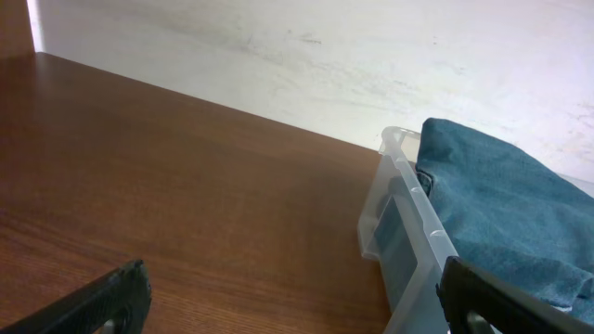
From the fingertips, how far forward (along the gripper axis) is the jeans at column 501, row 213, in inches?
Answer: The approach-axis offset between the TCP and the jeans at column 501, row 213 is 6.3 in.
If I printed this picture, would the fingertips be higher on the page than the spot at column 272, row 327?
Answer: Yes.
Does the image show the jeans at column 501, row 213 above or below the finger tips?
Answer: In the image, the jeans at column 501, row 213 is above the finger tips.
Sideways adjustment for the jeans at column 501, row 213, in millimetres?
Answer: I need to move sideways to line up with the jeans at column 501, row 213, and the move is 189 mm to the right.
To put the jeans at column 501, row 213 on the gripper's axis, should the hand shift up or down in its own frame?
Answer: For pointing at the jeans at column 501, row 213, the required vertical shift in the gripper's frame is down.
